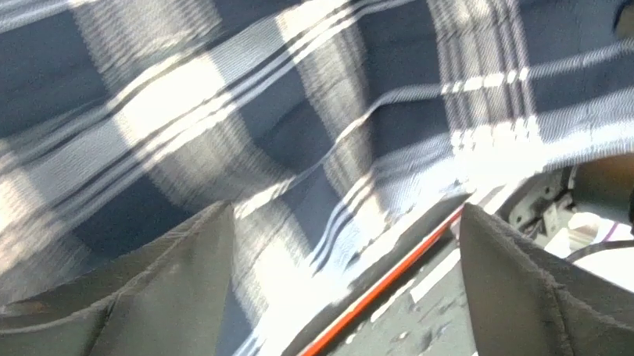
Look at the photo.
(1) From the camera, how far is the plaid cloth at (252, 43) in centimetres? Roughly is fine.
Solution: 22
(2) Which is at a greater distance from the camera, point (257, 101) or point (573, 350)?
Solution: point (257, 101)
(3) How far apart, point to point, are point (257, 101) and point (373, 301) in centimetres? Roughly is fine.
Solution: 19
